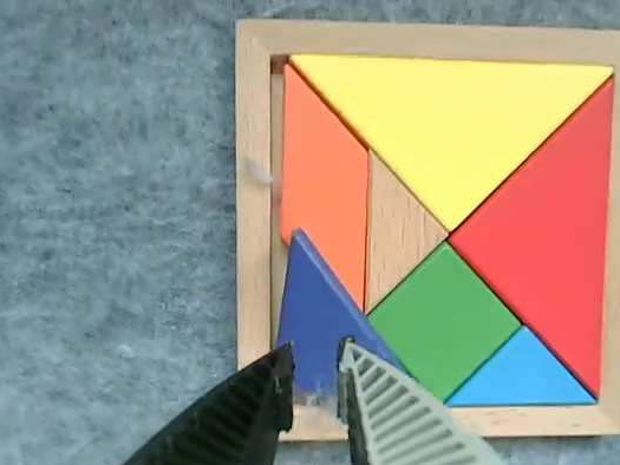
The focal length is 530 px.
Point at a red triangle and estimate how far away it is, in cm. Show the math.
Location: (534, 241)
Opposite edges: (456, 230), (605, 237)
Size in pixels = √((605 − 456)² + (237 − 230)²) = 149 px
Real size ≈ 4.5 cm
Distance = focal length × real size ÷ size in pixels = 530 × 4.5 ÷ 149 = 16.0 cm
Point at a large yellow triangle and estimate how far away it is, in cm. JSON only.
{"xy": [452, 124], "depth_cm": 15.5}
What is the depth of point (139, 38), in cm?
15.8
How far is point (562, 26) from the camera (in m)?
0.165
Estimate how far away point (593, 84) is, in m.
0.157
